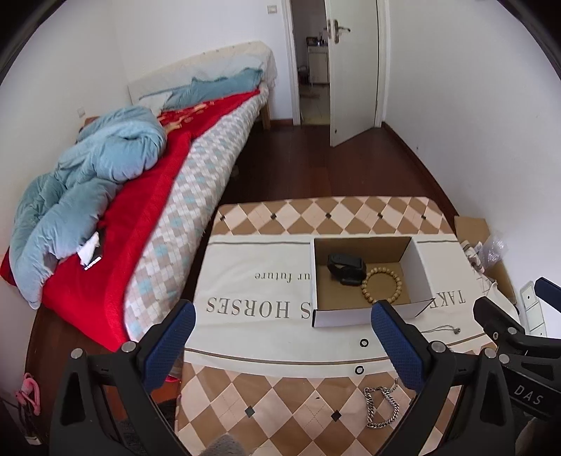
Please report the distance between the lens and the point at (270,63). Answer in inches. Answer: about 57.6 in
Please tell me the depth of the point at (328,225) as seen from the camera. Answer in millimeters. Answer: about 447 mm
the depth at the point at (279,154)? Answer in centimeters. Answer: about 158.5 cm
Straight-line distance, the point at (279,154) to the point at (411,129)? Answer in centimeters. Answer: about 111.5 cm
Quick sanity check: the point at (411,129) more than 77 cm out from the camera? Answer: yes
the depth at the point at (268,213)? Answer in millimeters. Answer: about 485 mm
